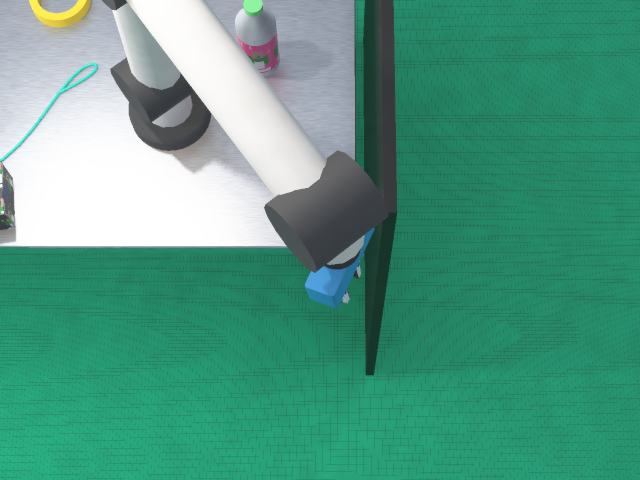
Let me know the depth of the spot at (x=511, y=342). (in feet) No need to be exact. Number only.
9
The spot at (x=167, y=58) — depth (feet)? No need to be exact. Number only.
5
Tell me if the bottle located at (x=258, y=36) is farther away than the spot at (x=37, y=477). True or false?
False
Who's farther from the camera here, the spot at (x=350, y=193) or the spot at (x=273, y=32)?
spot at (x=273, y=32)
How far away from the viewer does the spot at (x=638, y=339) sit (feet)? No need to be exact. Number only.
9
Could you check if the spot at (x=369, y=337) is closer to the camera than 10ft? True or false?
True
